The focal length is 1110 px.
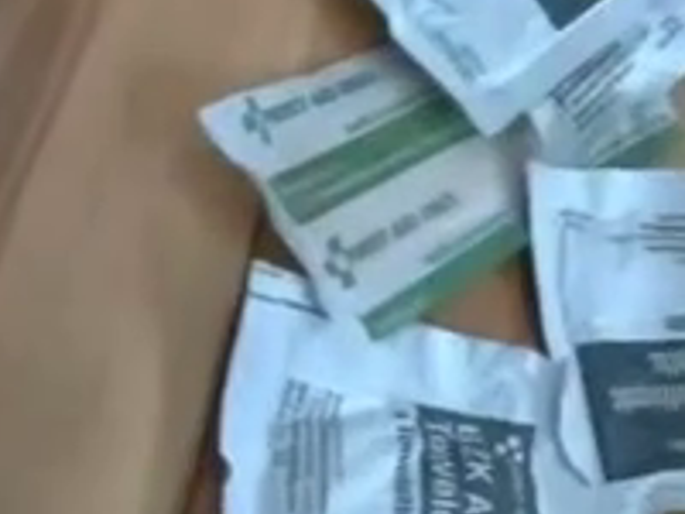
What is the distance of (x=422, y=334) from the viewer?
141mm

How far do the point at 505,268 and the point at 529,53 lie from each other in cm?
3.3

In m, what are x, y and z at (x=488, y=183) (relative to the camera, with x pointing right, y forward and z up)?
(0.020, 0.156, 0.010)

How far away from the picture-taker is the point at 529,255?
15.8 centimetres

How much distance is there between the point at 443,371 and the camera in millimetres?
141

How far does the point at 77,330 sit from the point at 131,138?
0.025 meters

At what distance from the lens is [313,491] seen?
12.4 centimetres

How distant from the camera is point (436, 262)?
0.146m

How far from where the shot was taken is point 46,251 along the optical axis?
0.120 meters

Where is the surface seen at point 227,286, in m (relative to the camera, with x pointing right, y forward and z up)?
(-0.014, 0.131, -0.004)

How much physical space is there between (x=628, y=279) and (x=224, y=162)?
0.064 metres

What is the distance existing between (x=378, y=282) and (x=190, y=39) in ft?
0.126

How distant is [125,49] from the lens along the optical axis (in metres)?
0.135

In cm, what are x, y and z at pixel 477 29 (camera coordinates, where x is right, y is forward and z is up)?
(1.9, 16.2, 3.2)

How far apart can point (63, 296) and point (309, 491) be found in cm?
3.5

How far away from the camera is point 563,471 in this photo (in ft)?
0.479

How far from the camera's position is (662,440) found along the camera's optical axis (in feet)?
0.516
